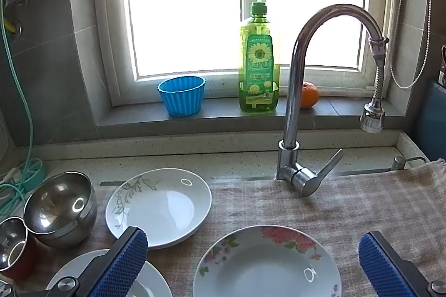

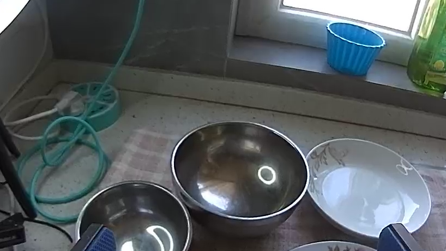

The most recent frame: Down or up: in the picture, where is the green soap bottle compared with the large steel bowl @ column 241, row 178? up
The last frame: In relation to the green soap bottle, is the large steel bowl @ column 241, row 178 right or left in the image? left
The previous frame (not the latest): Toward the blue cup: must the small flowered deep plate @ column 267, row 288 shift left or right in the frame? left
